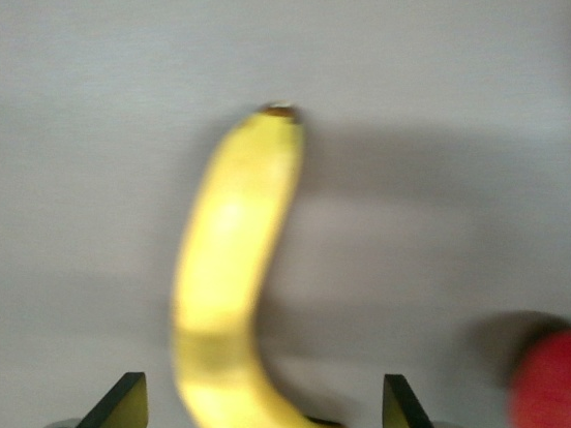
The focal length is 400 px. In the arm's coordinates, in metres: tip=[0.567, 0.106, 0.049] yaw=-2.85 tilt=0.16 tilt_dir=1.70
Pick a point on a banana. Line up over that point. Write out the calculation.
Banana: pixel (237, 409)
Spot straight below the gripper: (273, 332)
Offset right in the image ≈ -0.016 m
Offset up in the image ≈ -0.023 m
Image right, in the arm's axes = (cos(yaw), sin(yaw)) = (cos(-2.85), sin(-2.85)) = (-0.958, -0.287)
Image up, in the arm's axes = (-sin(yaw), cos(yaw)) = (0.287, -0.958)
Move = offset right × image right + offset up × image up = -0.016 × (-0.958, -0.287) + (-0.023) × (0.287, -0.958) = (0.009, 0.027) m
Goal = tip + move = (0.567, 0.106) + (0.009, 0.027) = (0.576, 0.133) m
Length of the move = √(0.009² + 0.027²) = 0.028 m
Lined up already (within 0.02 m)? 0.028 ≥ 0.02, so no
